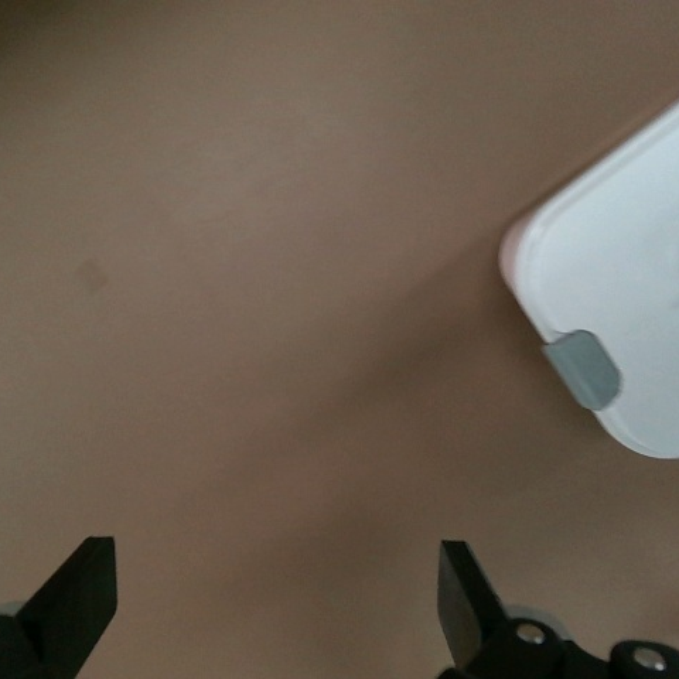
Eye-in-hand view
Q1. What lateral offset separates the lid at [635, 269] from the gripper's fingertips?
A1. 24.4 cm to the right.

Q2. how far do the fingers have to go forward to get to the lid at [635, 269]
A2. I'd say 24.2 cm.

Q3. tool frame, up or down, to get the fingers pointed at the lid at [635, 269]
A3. Move the gripper up.

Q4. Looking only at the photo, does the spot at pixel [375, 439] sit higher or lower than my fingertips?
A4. In the photo, the spot at pixel [375, 439] appears higher than the fingertips.

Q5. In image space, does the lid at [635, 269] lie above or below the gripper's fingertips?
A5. In the frame, the lid at [635, 269] is above the gripper's fingertips.

